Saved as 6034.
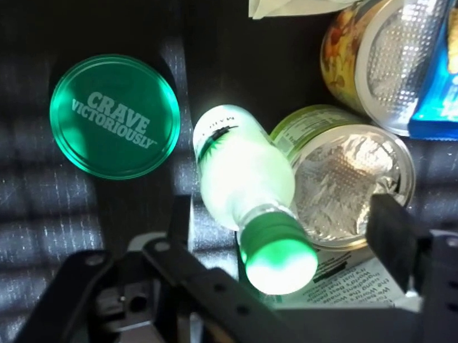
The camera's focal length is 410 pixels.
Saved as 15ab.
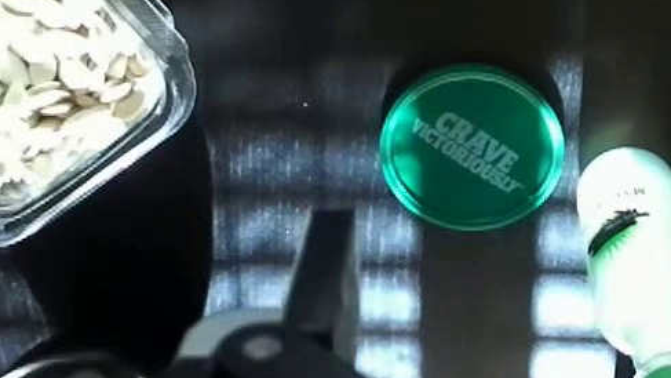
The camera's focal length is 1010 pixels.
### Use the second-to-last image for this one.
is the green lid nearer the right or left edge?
Left.

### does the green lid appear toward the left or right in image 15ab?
Right.

